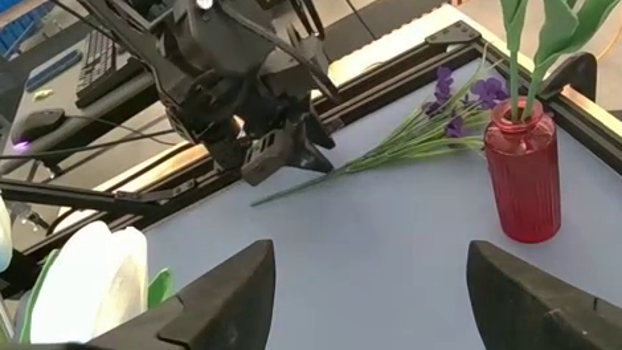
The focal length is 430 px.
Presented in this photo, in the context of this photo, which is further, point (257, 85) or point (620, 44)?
point (620, 44)

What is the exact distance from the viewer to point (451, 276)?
37.8 centimetres

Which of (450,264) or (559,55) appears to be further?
(450,264)

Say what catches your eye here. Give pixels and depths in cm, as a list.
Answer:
- red vase (523,175): 31.5 cm

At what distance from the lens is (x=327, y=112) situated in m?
0.623

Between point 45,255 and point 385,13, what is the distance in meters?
2.227

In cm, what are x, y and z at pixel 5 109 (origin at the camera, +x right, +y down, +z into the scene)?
(-178.8, -38.4, 260.4)

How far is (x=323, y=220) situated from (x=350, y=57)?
334mm

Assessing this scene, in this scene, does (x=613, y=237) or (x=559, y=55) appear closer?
(x=559, y=55)

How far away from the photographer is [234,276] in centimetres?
8.2

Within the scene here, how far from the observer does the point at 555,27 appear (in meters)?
0.216

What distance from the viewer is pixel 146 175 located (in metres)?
0.704

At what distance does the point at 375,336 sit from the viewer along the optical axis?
370 millimetres

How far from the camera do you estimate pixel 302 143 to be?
0.413 metres

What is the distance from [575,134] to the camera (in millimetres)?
421

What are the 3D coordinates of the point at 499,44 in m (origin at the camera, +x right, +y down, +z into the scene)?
(0.247, -0.170, 0.547)

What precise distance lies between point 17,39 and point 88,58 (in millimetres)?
2071

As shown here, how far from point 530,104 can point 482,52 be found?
0.299m
